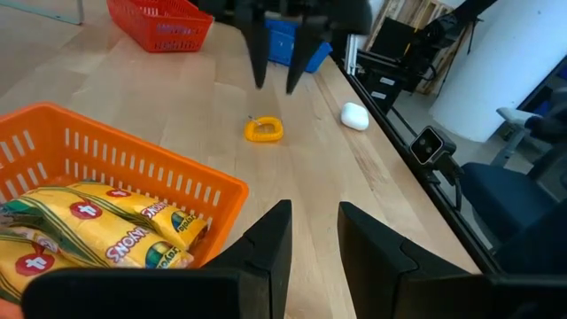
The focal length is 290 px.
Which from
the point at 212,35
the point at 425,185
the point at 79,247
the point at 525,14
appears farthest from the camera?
the point at 525,14

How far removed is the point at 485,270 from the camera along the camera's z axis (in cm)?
30.2

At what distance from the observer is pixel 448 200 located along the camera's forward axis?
1.228 ft

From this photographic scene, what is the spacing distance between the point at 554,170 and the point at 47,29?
5.786 feet

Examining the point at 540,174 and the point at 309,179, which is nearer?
the point at 309,179

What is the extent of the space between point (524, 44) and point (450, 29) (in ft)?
7.79

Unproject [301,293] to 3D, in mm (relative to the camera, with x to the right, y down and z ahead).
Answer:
(12, 100, 219)

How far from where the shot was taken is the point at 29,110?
0.20 meters

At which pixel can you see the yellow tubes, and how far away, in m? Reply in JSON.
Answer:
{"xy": [81, 225], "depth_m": 0.165}

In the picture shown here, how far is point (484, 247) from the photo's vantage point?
0.32m

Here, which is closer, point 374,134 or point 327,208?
point 327,208

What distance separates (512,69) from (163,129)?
125.10 inches

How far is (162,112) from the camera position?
346mm

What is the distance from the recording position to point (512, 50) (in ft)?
8.10

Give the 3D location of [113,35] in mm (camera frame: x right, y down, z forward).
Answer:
(-289, -215, 476)

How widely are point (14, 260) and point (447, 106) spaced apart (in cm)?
340.6

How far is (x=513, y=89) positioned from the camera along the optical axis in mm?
2603

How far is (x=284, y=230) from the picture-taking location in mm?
79
